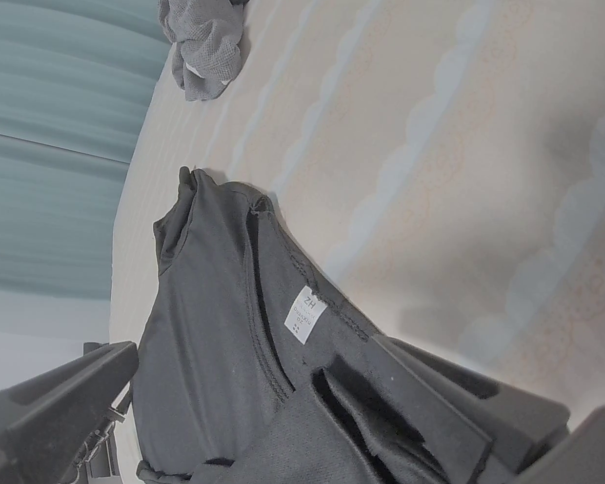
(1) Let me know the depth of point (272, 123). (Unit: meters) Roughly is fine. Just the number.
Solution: 0.20
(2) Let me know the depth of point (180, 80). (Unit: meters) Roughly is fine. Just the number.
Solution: 0.36
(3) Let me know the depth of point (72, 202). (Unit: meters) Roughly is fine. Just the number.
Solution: 1.22
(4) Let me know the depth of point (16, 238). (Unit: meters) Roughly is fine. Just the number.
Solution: 1.10
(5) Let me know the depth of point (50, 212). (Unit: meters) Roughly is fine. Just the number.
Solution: 1.16
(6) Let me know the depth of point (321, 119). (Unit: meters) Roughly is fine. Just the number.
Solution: 0.16
